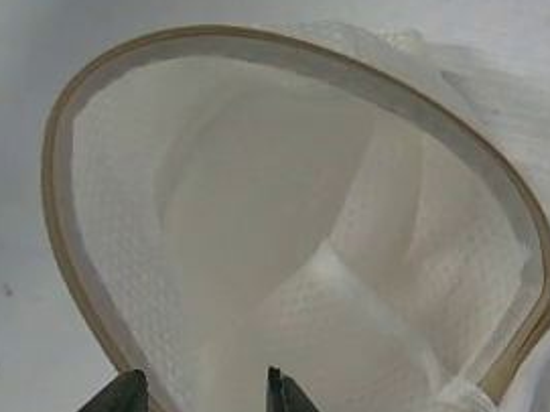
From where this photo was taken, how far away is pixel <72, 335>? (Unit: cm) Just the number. 38.8
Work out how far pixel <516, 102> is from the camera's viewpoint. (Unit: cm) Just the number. 31.9
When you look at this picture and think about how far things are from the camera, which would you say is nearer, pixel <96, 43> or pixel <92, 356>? pixel <92, 356>
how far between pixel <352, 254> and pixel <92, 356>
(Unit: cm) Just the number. 15.6
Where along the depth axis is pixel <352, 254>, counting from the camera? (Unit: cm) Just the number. 29.0
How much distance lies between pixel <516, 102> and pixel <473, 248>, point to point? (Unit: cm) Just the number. 6.3
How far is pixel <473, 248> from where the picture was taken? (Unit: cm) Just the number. 29.8
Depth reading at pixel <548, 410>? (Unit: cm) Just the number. 27.6
